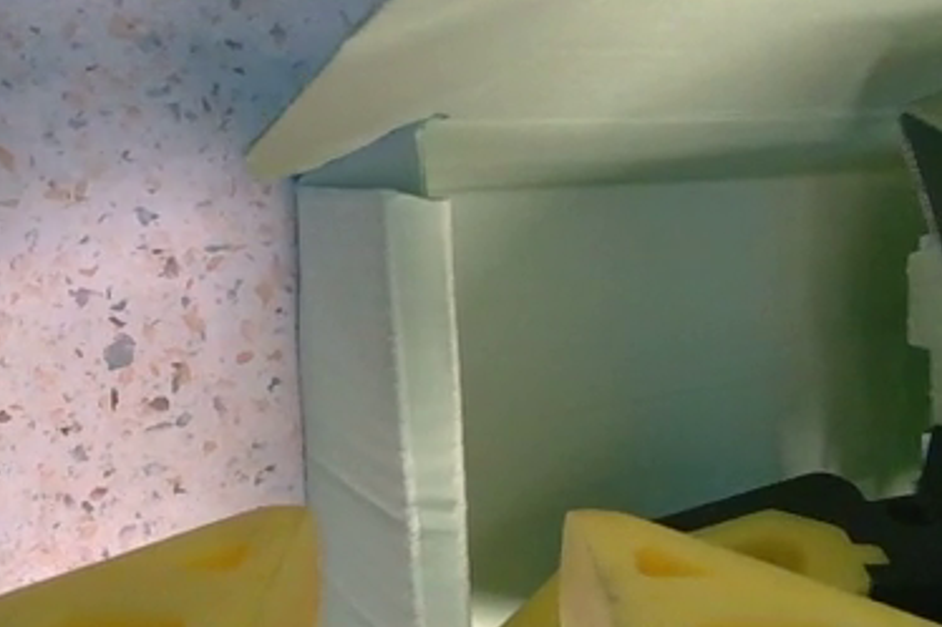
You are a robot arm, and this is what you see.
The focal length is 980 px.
### How much further along its pointing direction must the tool tip go to reach the level of the paper box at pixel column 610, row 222?
About 90 millimeters

### aim check on the paper box, tolerance 10 millimeters
Yes or no?
No

